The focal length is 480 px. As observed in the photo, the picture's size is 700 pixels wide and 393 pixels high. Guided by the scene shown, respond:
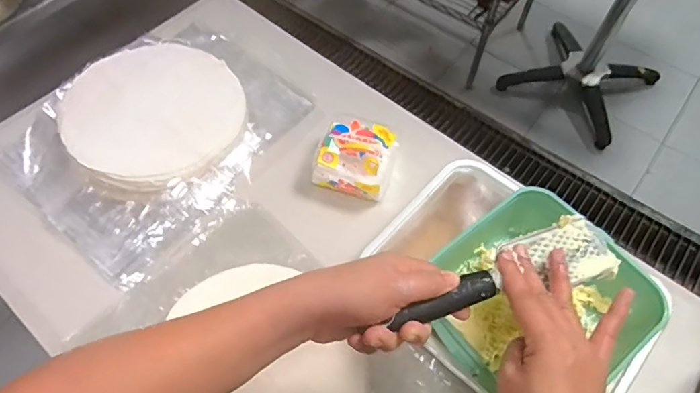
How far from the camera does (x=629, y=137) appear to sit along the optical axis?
191.3 centimetres

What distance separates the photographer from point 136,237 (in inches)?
25.96

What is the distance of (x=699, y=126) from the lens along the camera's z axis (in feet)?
6.954

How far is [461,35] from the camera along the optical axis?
7.183 ft

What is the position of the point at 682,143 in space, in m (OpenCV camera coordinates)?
(1.401, -0.225, 2.015)

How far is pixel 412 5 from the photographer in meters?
2.221

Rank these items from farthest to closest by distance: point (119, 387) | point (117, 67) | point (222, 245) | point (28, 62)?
point (28, 62)
point (117, 67)
point (222, 245)
point (119, 387)

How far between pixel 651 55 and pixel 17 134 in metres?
2.375

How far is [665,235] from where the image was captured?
1.702 metres

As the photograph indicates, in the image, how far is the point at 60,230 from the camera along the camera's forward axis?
0.674 meters

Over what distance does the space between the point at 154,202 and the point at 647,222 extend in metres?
1.706

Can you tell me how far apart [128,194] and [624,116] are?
1994 millimetres

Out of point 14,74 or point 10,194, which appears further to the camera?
point 14,74

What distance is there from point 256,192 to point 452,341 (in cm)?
37.9

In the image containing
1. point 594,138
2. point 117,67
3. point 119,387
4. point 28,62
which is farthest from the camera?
point 594,138

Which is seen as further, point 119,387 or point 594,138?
point 594,138

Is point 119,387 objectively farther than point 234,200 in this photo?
No

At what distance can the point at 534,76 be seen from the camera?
213.3 cm

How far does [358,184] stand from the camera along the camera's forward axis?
67.5 cm

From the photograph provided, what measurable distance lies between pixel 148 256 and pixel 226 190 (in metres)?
0.142

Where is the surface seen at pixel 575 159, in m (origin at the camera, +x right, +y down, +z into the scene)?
(0.889, -0.147, 1.889)

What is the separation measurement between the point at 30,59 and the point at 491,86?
172.3 cm

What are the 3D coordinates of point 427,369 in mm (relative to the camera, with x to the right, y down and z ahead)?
(96, 214, 590)
